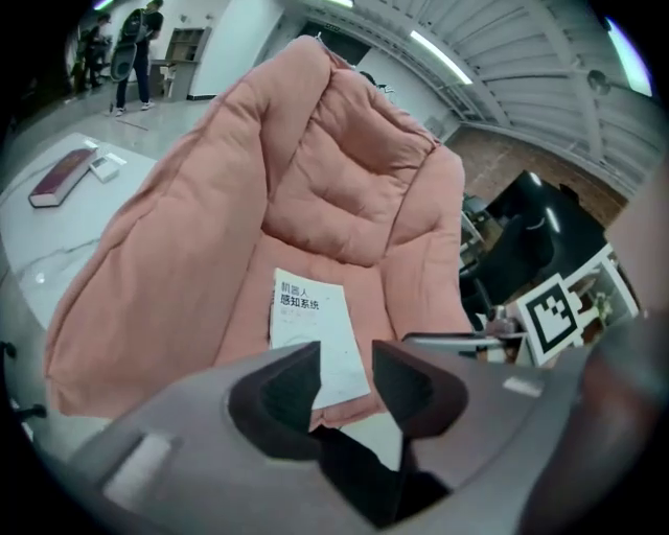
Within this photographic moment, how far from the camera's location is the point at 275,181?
0.996 ft

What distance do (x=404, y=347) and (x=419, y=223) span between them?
16.99 inches

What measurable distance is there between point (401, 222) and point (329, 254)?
0.777ft

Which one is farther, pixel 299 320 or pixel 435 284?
pixel 435 284

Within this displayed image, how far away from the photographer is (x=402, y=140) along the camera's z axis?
0.353 m

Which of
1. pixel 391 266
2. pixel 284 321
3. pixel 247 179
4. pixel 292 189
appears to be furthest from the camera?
pixel 391 266

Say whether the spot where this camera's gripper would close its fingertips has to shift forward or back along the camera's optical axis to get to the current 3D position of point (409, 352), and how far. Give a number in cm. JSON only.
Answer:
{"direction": "back", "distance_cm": 4.2}

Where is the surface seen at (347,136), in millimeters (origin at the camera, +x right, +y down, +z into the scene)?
(12, -325, 331)

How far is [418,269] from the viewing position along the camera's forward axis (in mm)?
378

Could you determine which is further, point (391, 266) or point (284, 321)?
point (391, 266)

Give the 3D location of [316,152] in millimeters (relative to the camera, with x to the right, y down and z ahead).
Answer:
(-62, -267, 322)

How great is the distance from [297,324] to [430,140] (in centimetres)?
63.8

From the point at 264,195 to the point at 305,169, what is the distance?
12.3 cm

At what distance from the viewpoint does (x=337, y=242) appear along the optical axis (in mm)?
424

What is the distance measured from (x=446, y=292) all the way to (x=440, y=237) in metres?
0.152

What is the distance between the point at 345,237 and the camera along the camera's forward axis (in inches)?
16.79

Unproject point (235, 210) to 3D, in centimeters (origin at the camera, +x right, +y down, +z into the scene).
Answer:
(-13.8, -7.1, 17.5)

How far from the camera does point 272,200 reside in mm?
318

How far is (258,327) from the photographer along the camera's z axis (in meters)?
0.227

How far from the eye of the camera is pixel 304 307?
313 millimetres

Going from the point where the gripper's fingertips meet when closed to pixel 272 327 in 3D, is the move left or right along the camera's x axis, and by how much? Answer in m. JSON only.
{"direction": "left", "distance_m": 0.126}

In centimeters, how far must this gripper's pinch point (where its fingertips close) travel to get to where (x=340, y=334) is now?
24.4

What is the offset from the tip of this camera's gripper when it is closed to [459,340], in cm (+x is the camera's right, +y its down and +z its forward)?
(10.0, 1.6, 0.8)

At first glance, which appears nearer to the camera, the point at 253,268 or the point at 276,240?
the point at 253,268

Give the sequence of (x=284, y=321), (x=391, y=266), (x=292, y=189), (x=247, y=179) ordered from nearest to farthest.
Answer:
(x=247, y=179) < (x=284, y=321) < (x=292, y=189) < (x=391, y=266)

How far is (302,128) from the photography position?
0.902 feet

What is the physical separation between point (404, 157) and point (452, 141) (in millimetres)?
5147
